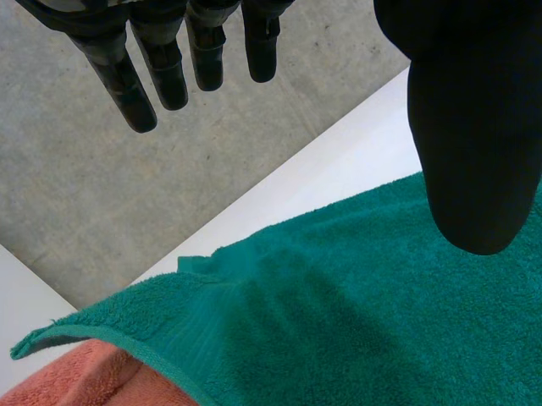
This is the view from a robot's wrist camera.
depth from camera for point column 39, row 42 Depth: 0.510 m.
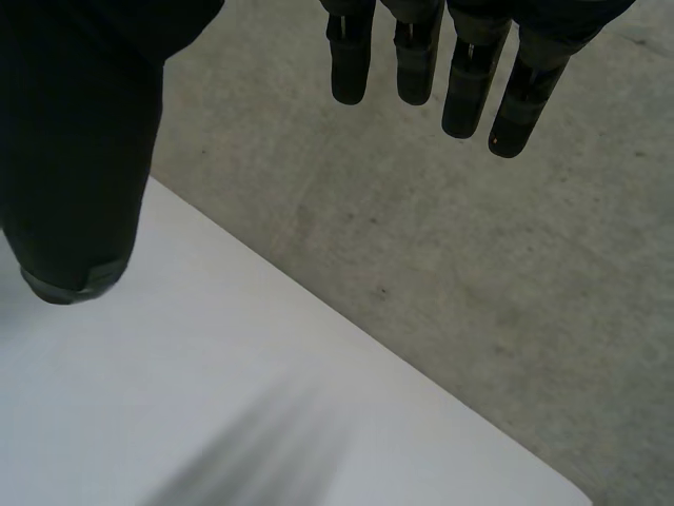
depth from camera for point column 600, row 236 Depth: 0.585 m.
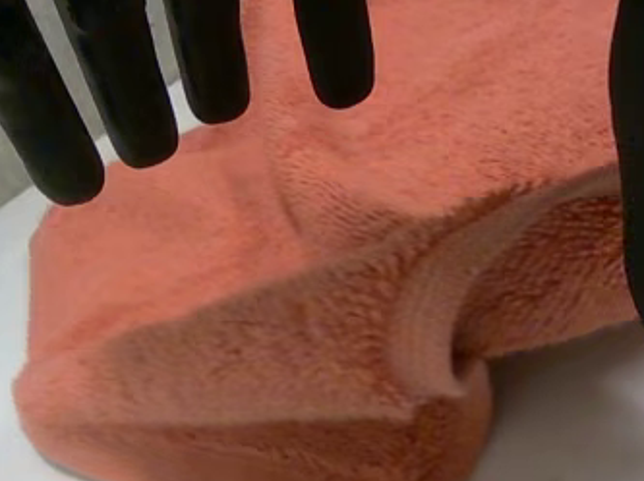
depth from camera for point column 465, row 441 Depth: 0.155 m.
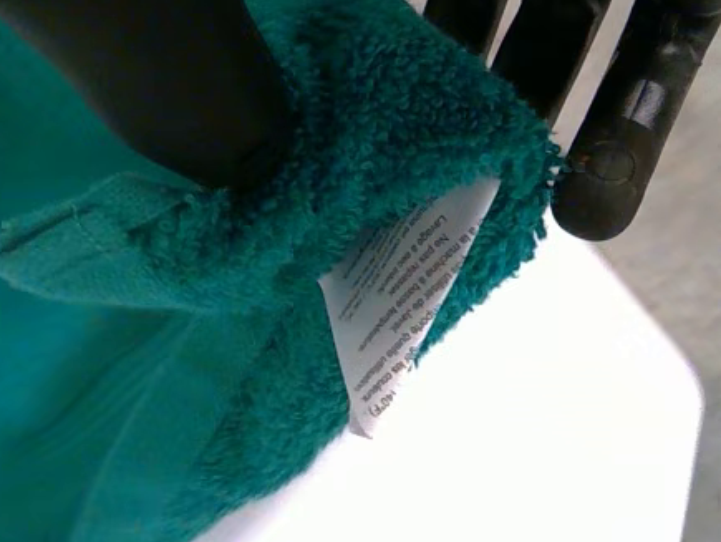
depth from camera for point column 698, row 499 Depth: 0.793 m.
